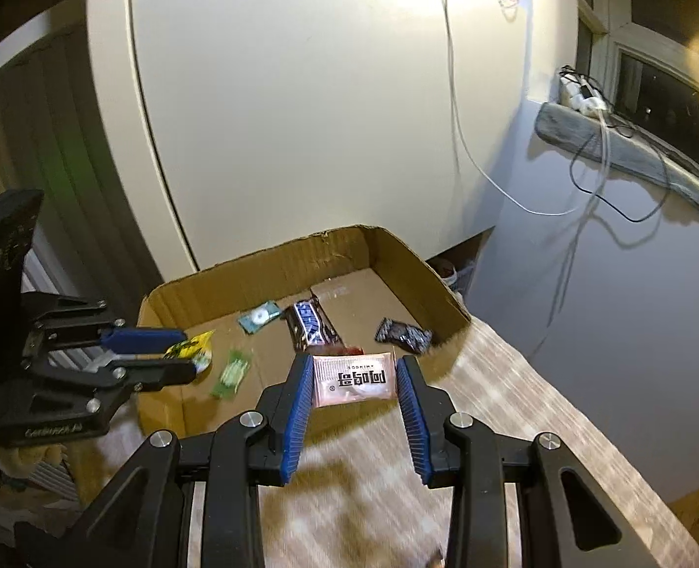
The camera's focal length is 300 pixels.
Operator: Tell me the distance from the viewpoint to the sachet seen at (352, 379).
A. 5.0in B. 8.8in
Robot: A. 5.0in
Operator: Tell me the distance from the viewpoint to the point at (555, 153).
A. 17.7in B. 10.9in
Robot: A. 17.7in
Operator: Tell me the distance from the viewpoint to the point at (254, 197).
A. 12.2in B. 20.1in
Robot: A. 12.2in
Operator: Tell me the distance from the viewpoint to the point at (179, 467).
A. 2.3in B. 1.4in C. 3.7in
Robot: A. 2.3in
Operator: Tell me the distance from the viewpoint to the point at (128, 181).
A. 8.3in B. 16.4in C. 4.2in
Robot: A. 8.3in
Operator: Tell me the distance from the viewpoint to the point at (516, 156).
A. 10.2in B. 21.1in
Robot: B. 21.1in
